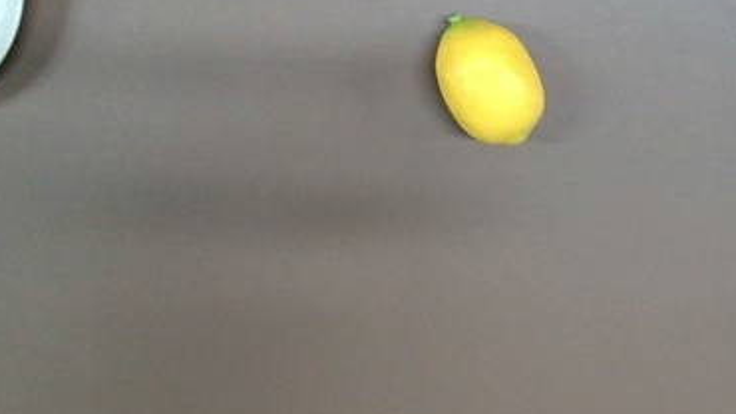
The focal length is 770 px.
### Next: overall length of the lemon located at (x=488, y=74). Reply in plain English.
Maybe 3.7 inches.

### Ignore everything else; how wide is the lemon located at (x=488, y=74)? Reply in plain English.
Close to 2.4 inches.

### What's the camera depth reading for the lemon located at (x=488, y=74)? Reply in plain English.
Looks like 19.1 inches.

